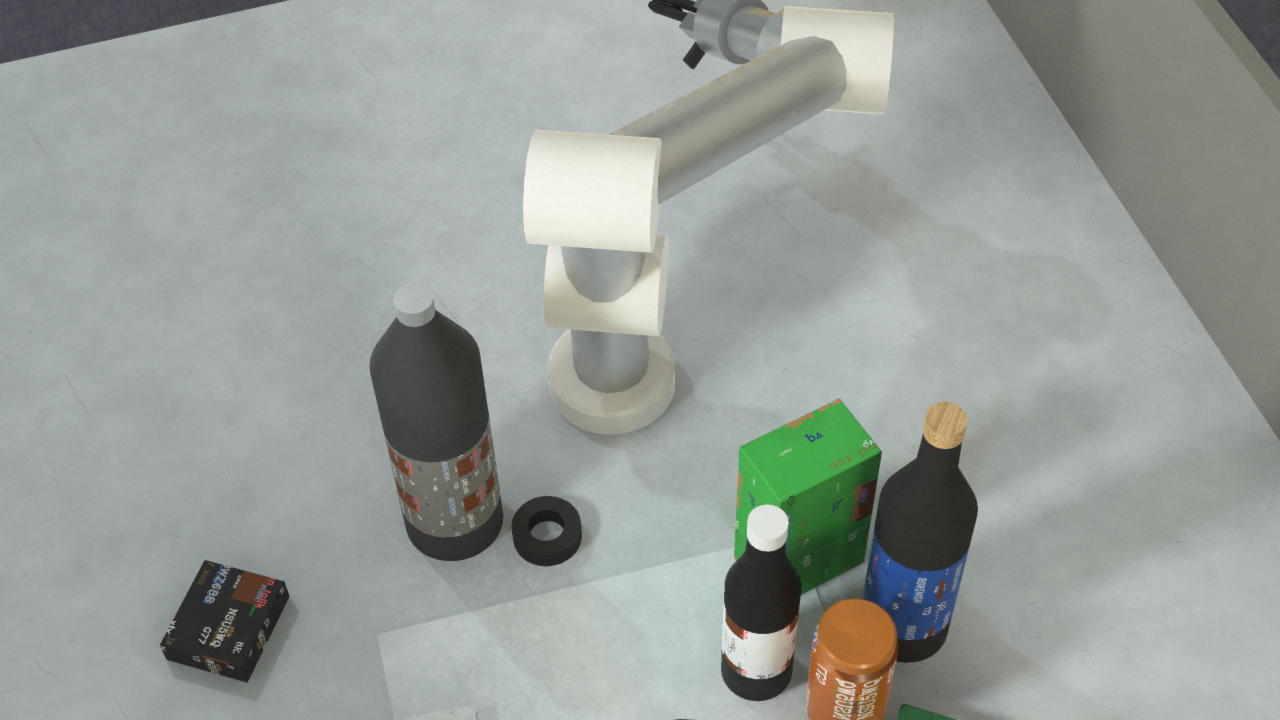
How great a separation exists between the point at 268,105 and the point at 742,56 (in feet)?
1.786

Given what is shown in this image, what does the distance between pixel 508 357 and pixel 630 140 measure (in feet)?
1.247

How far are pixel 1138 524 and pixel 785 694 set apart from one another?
0.361 m

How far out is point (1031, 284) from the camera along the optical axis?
1734 mm

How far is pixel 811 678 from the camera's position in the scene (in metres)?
1.400

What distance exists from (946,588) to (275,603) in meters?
0.565

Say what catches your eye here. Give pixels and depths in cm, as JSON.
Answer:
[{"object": "bottle", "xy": [923, 537], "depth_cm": 133.3}]

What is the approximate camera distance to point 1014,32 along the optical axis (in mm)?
1939

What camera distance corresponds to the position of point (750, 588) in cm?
134.0

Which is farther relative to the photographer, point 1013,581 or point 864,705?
point 1013,581

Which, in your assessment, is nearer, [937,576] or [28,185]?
[937,576]

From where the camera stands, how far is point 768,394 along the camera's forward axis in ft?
5.437

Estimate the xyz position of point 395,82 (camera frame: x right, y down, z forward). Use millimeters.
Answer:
(-267, -303, 1923)

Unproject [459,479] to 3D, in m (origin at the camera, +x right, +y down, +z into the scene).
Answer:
(-0.149, 0.099, 1.456)

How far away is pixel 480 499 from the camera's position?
1.498 meters

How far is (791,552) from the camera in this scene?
1452mm

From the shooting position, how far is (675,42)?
6.412ft

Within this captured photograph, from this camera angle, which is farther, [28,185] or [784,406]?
[28,185]
